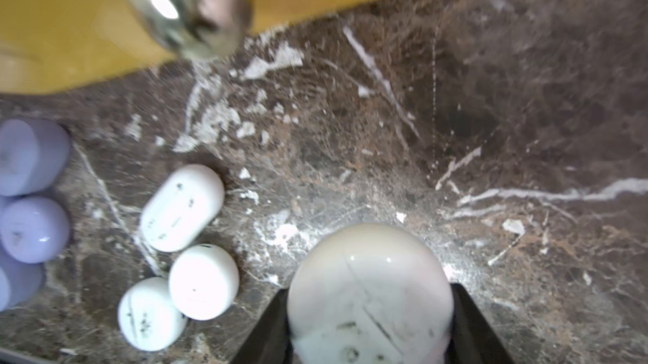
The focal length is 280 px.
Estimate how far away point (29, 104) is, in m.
0.23
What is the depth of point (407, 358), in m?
0.07
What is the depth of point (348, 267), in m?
0.07
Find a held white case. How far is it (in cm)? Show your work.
Location: (367, 327)
Endpoints: (287, 309), (452, 309)
Apparent size = 452 - 287 = 165 px
True size ≈ 4.5 cm
Depth = focal length * true size / apparent size = 280 * 4.5 / 165 = 7.6 cm
